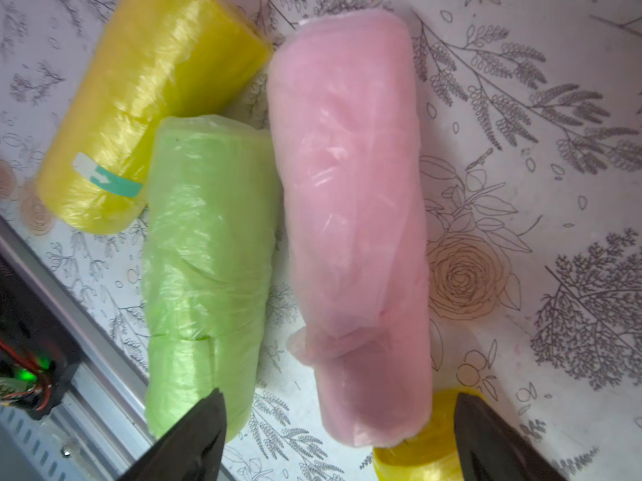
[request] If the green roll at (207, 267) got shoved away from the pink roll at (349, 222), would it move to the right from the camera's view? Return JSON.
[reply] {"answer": "no"}
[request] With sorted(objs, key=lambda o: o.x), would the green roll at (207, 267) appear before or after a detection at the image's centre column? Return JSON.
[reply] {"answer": "before"}
